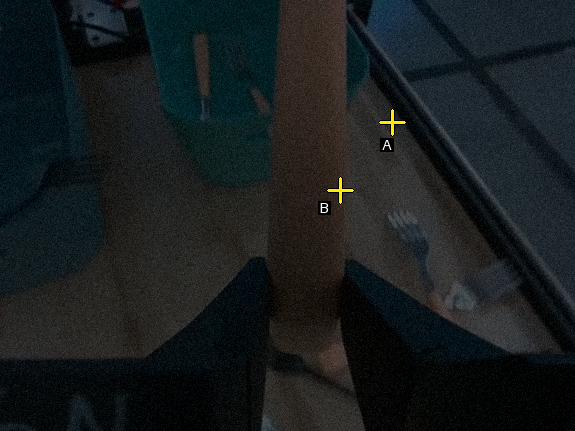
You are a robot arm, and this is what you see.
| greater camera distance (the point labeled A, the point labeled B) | point labeled A |
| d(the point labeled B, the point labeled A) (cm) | 40.5 |
